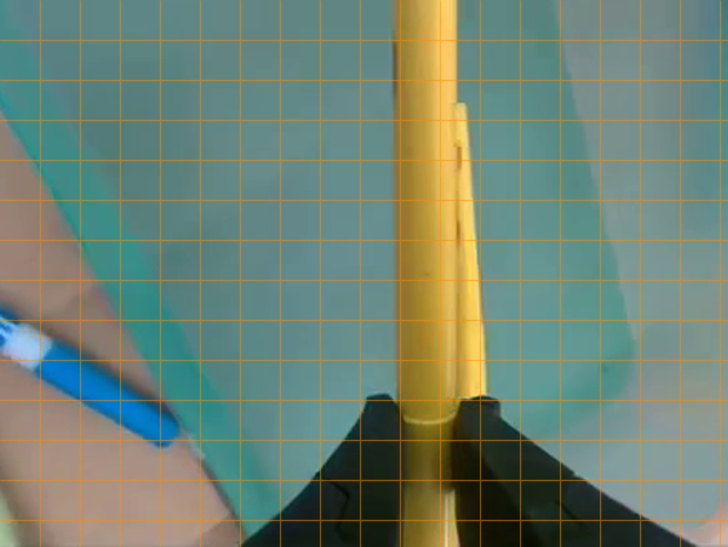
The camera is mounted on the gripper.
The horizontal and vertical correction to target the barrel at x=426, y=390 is 1 millimeter to the right and 13 millimeters up.
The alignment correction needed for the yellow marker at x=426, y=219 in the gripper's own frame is 0 millimeters to the right and 39 millimeters up.
